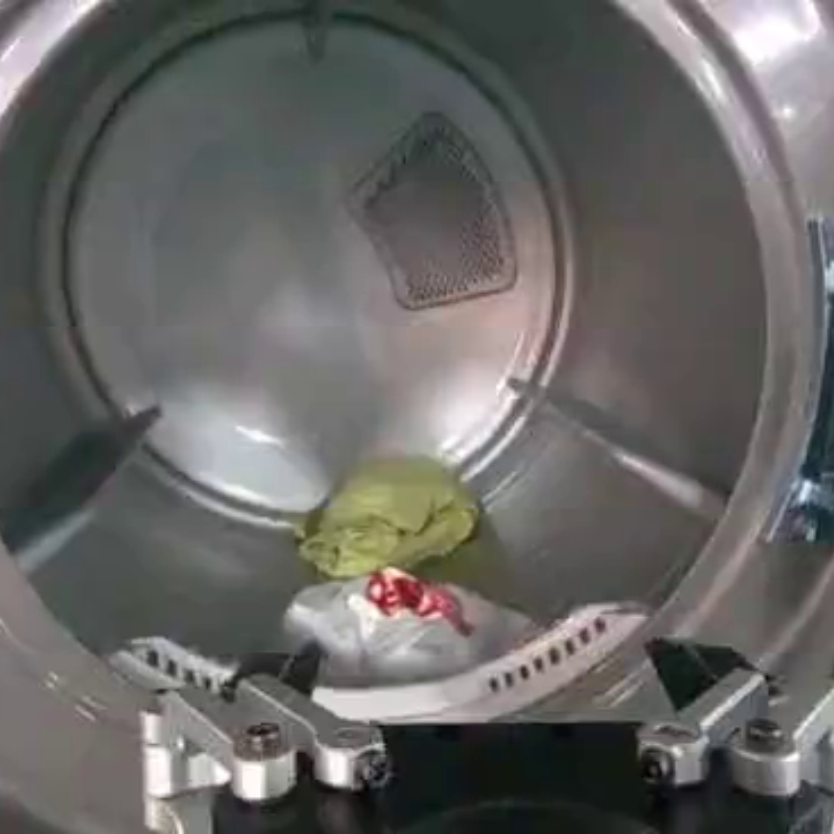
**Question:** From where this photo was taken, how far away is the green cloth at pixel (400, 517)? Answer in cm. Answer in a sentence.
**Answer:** Along the camera's viewing axis, the green cloth at pixel (400, 517) is 11.1 cm out.

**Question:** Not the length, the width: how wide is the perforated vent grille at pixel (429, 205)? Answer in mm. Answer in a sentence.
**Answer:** The width across the perforated vent grille at pixel (429, 205) works out to 21 mm.

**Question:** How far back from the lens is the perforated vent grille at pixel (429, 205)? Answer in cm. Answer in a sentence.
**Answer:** The camera sees the perforated vent grille at pixel (429, 205) at a depth of 12.1 cm.

